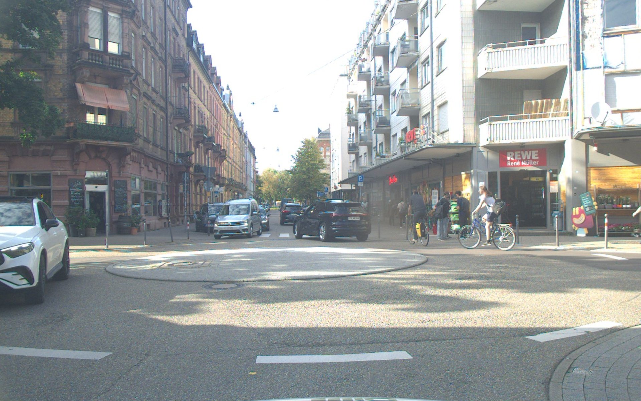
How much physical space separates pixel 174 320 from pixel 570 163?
17.9 meters

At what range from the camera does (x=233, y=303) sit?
8035mm

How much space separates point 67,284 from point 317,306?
552cm

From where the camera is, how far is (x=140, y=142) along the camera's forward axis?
31.2 meters

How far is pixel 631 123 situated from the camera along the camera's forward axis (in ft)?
65.1

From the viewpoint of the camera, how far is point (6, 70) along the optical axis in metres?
21.8

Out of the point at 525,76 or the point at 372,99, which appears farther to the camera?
the point at 372,99

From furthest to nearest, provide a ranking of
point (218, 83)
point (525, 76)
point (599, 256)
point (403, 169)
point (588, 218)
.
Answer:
point (218, 83) > point (403, 169) > point (525, 76) > point (588, 218) > point (599, 256)

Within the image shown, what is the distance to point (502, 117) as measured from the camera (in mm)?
22814

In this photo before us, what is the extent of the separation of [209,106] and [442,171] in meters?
41.9

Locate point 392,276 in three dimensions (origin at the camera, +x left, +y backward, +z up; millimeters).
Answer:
(-1281, -10368, -1449)

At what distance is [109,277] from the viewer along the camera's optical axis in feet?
36.8

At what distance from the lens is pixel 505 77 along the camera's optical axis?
22.7m

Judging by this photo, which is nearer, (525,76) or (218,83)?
(525,76)

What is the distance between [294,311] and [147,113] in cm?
2922

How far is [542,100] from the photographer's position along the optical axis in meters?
20.9

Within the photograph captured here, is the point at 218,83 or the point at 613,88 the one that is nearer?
the point at 613,88

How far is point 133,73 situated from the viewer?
29.8m

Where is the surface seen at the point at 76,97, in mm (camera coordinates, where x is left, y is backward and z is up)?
(12305, -26660, 4694)

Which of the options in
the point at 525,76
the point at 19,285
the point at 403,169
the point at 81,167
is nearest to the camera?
the point at 19,285

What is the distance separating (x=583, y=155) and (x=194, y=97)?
40.0 meters

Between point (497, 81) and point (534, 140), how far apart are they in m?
3.15

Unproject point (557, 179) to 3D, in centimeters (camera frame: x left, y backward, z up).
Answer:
(-930, -2167, 68)
